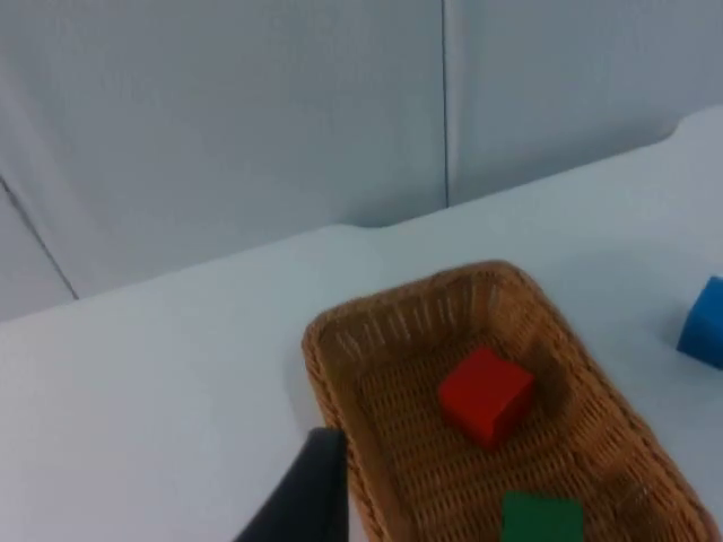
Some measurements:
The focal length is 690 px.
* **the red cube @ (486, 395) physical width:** 6.2 centimeters
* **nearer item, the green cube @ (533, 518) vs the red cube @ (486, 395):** the green cube
